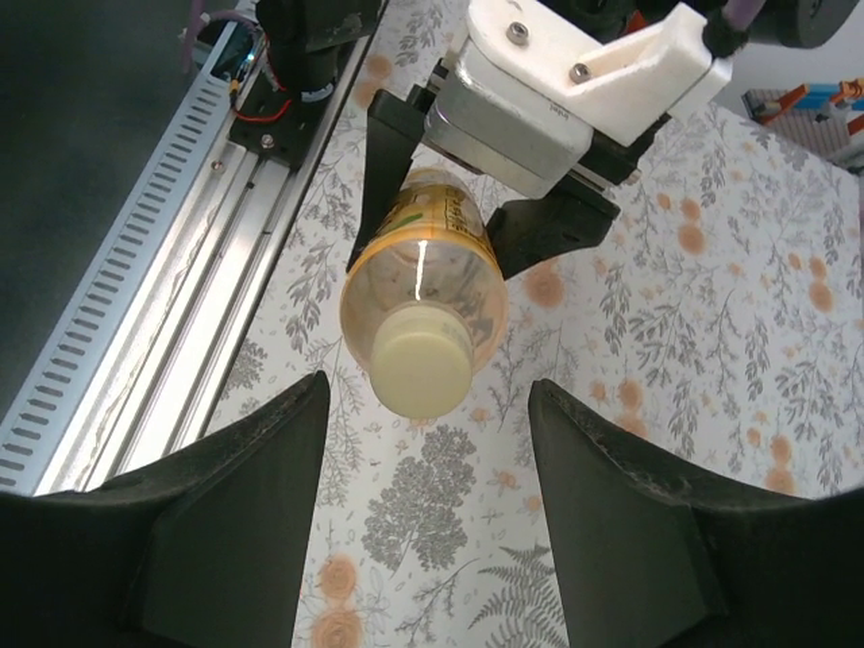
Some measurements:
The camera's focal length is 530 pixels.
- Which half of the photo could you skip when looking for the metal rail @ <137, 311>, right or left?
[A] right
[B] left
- [A]
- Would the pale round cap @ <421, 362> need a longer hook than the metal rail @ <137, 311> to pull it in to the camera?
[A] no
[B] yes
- [A]
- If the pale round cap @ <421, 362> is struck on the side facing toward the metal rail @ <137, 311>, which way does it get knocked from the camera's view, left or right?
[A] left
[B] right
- [B]
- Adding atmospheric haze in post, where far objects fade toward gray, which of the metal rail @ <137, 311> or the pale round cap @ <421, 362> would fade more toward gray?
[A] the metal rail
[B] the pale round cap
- [A]
